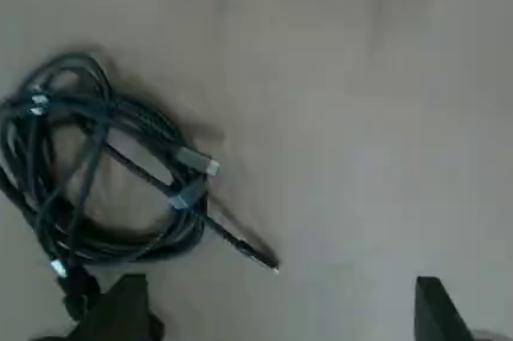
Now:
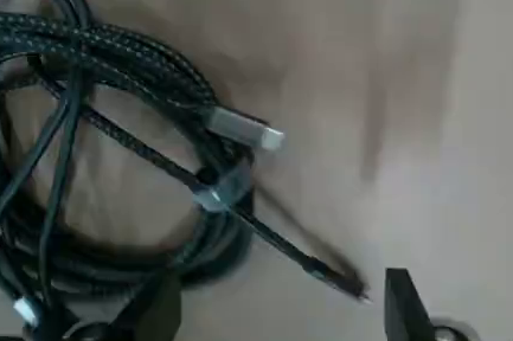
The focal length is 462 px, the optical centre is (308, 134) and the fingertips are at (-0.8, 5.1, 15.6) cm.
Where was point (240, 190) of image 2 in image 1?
[195, 197]
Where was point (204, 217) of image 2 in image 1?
[174, 212]
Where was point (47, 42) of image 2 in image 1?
[85, 106]
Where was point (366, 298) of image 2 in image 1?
[277, 269]
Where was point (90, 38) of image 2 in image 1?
[109, 104]
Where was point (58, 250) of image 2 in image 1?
[80, 232]
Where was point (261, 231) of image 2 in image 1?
[209, 222]
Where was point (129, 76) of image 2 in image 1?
[131, 127]
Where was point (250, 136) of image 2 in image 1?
[201, 165]
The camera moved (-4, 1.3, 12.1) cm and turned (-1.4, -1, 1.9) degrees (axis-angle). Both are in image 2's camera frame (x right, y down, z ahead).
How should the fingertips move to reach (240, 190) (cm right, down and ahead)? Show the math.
In image 1: (195, 197)
Lens distortion: small
Without the rotation = (195, 197) rotated by (1.4, 1, -1.9) degrees = (206, 189)
Shift in x = 206 - 240 = -34 px
Pixels from centre = 206 - 308 = -102 px
Depth = (focal length × move right - pixels from centre × move ahead) / shift = (462 × (-4) - (-102) × 12.1) / (-34) = (-1848 - (-1234.2)) / (-34) = -613.8 / (-34) = 18.1 cm
Right of the camera = (x - centre x) × depth / focal length = (240 - 308) × 18.1 / 462 = -2.7 cm
Down from the camera = (y - centre y) × depth / focal length = (190 - 134) × 18.1 / 462 = 2.2 cm
Offset = (right, down, depth) - fingertips = (-2.7, 2.2, 18.1) - (-0.8, 5.1, 15.6) = (-1.9, -2.9, 2.5) cm
Would the fingertips close on that exact spot? no
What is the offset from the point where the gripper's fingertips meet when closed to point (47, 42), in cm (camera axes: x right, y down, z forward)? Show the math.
In image 1: (85, 106)
Lens distortion: small
Without the rotation = (85, 106) rotated by (1.4, 1, -1.9) degrees = (94, 102)
Shift in y = 102 - 42 = 60 px
Pixels from centre = 102 - 134 = -32 px
Depth = (focal length × move down - pixels from centre × move ahead) / shift = (462 × 1.3 - (-32) × 12.1) / 60 = (600.6 - (-387.2)) / 60 = 987.8 / 60 = 16.5 cm
Right of the camera = (x - centre x) × depth / focal length = (47 - 308) × 16.5 / 462 = -9.3 cm
Down from the camera = (y - centre y) × depth / focal length = (42 - 134) × 16.5 / 462 = -3.3 cm
Offset = (right, down, depth) - fingertips = (-9.3, -3.3, 16.5) - (-0.8, 5.1, 15.6) = (-8.5, -8.4, 0.9) cm
Would the fingertips close on that exact spot? no
